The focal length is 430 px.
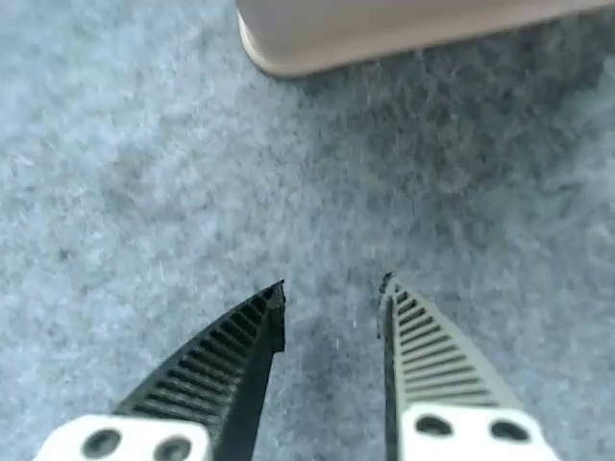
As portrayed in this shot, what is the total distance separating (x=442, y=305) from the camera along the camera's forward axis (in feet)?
0.422

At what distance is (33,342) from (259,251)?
8.2cm

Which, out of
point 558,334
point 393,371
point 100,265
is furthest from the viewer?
point 100,265

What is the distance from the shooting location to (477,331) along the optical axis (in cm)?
12.7

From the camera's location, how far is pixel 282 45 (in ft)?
0.438

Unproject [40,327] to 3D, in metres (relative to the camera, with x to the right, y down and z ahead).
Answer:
(-0.088, 0.032, 0.144)

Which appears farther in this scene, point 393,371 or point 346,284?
point 346,284

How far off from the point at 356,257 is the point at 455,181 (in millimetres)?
38

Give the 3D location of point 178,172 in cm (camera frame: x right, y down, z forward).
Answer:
(-4.2, -1.9, 14.3)

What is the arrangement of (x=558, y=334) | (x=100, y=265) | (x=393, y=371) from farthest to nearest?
1. (x=100, y=265)
2. (x=558, y=334)
3. (x=393, y=371)

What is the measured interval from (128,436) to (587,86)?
0.148 metres

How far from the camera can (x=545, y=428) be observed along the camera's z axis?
12.2 centimetres

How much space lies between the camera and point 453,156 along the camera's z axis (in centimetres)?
13.1

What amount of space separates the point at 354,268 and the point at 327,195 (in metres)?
0.024

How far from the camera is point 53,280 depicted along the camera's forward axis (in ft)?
0.477

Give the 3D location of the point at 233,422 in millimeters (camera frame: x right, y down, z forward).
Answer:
(-15, 38, 86)

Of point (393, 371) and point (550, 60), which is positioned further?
point (550, 60)

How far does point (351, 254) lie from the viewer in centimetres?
13.1

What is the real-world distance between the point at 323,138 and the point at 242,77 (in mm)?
35

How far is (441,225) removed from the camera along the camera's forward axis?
0.130 meters

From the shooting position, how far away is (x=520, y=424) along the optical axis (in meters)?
0.074

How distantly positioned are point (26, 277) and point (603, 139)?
0.614 feet
